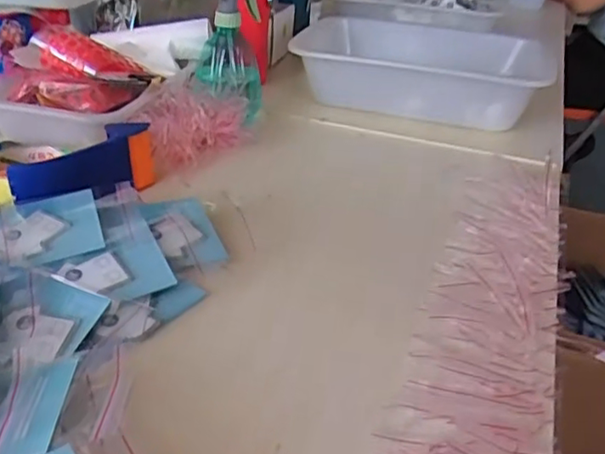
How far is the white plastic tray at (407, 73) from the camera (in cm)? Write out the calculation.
Edge pixels: (289, 47), (557, 76)
True size ≈ 39.3 cm
Size in pixels = √((557 − 289)² + (76 − 47)²) = 270 px
Focal length ≈ 610 px
Depth = focal length × true size / size in pixels = 610 × 39.3 / 270 = 88.8 cm
